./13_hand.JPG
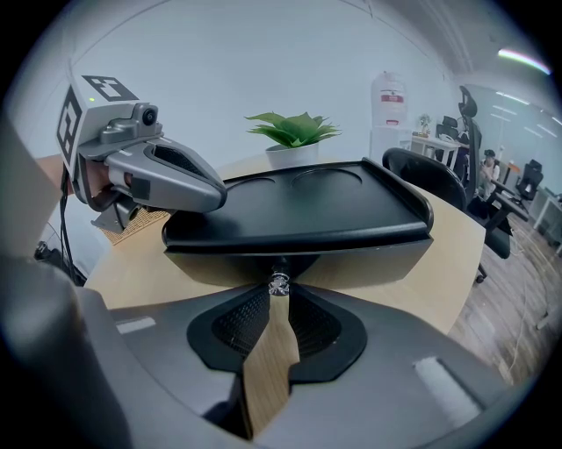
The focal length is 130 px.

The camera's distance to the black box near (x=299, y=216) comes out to 105 millimeters.
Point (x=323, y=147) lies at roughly 939 millimeters from the camera.
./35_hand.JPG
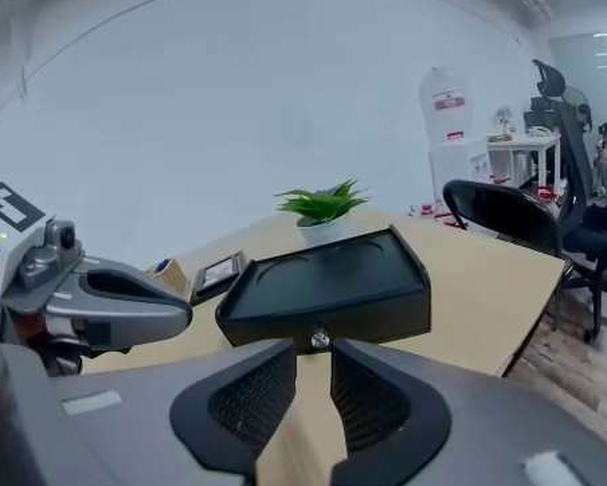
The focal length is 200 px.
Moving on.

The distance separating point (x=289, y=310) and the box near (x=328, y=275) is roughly 66 millimeters.
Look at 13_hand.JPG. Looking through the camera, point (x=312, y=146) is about 201 millimeters away.
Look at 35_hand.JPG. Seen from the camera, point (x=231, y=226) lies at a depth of 964 millimeters.
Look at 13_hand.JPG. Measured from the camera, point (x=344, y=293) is 109 millimeters away.
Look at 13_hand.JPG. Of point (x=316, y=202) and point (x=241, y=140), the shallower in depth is point (x=316, y=202).
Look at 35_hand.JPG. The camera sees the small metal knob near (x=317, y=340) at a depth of 205 millimeters.
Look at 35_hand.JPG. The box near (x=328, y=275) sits 246 millimeters from the camera.
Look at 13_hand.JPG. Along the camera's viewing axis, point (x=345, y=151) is 1013 millimeters out.
